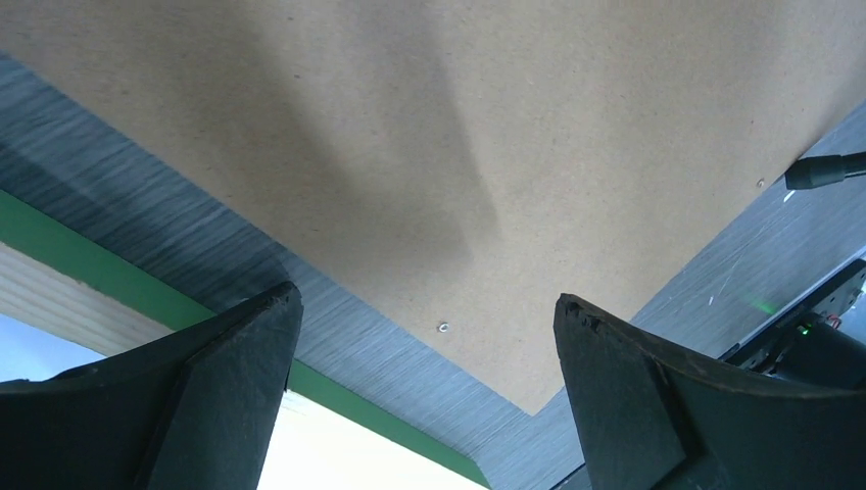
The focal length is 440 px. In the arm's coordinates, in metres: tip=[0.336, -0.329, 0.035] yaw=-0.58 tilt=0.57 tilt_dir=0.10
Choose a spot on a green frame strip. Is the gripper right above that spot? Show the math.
Green frame strip: at (34, 234)
Spot straight below the gripper: (401, 273)
Gap right in the image: about -0.094 m
Gap up in the image: about 0.043 m
Image right, in the arm's axes = (cos(yaw), sin(yaw)) = (cos(-0.58), sin(-0.58)) = (0.836, -0.548)
Image up, in the arm's axes = (-sin(yaw), cos(yaw)) = (0.548, 0.836)
Move = gap right * image right + gap up * image up = -0.094 * (0.836, -0.548) + 0.043 * (0.548, 0.836) = (-0.055, 0.087) m
Target = tip + move = (0.336, -0.329) + (-0.055, 0.087) = (0.281, -0.242) m
Length of the move = sqrt((-0.055)^2 + 0.087^2) = 0.103 m
Lined up (within 0.02 m)? 0.103 >= 0.02, so no
